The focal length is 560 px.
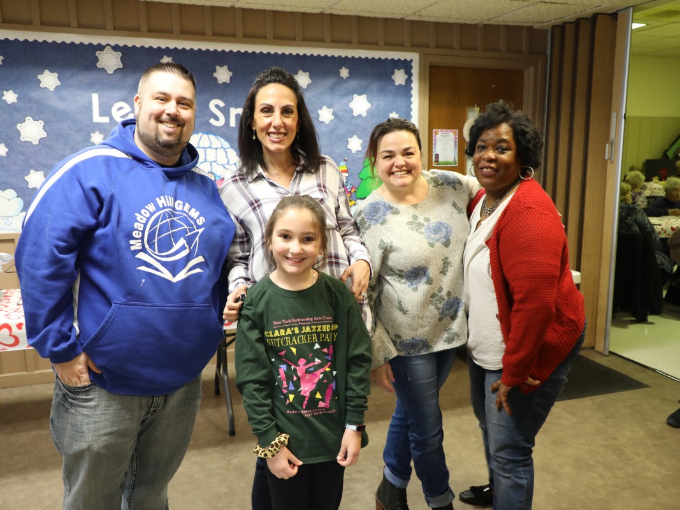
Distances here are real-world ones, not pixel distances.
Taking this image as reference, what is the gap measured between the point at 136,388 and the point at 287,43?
9.24 feet

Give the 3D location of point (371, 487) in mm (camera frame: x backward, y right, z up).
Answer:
(-2462, 136, -1014)

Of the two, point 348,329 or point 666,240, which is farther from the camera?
point 666,240

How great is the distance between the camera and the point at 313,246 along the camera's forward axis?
148 cm

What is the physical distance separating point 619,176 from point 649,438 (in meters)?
1.84

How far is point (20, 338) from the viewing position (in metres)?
2.52

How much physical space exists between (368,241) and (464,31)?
2886mm

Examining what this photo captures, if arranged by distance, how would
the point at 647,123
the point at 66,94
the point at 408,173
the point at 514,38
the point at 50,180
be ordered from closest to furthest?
1. the point at 50,180
2. the point at 408,173
3. the point at 66,94
4. the point at 514,38
5. the point at 647,123

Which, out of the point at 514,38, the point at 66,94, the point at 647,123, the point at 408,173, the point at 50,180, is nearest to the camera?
the point at 50,180

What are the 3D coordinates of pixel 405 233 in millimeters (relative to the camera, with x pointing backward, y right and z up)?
(-1784, 206, 68)

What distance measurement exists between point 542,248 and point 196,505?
177 centimetres

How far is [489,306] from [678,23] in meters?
5.01

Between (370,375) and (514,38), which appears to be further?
(514,38)

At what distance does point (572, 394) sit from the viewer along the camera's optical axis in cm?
341

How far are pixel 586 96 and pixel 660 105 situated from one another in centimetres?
399

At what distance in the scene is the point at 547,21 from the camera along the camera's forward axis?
4.05m

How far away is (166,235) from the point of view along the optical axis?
147 centimetres

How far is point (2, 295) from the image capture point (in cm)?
294

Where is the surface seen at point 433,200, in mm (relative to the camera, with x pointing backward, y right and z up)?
(-1858, 309, 180)

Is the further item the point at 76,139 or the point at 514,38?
the point at 514,38

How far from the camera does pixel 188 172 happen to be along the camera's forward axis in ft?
5.33

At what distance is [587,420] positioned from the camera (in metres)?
3.07

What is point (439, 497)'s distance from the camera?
1964 millimetres
